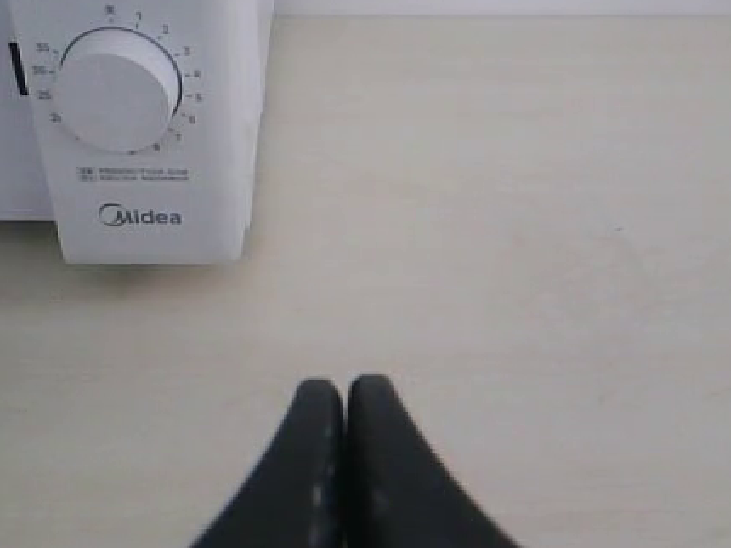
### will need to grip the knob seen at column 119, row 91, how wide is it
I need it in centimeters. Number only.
4.4

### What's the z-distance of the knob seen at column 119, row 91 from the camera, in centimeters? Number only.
31.6

